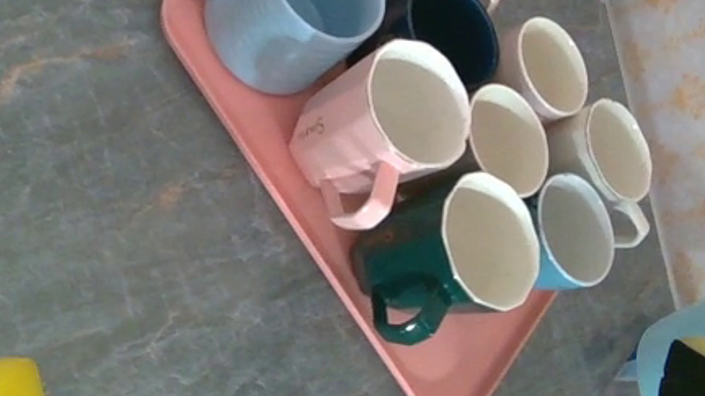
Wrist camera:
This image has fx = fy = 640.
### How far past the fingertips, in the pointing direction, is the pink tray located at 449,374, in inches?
11.4 in

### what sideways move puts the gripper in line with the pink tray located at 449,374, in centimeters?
7.6 cm to the right

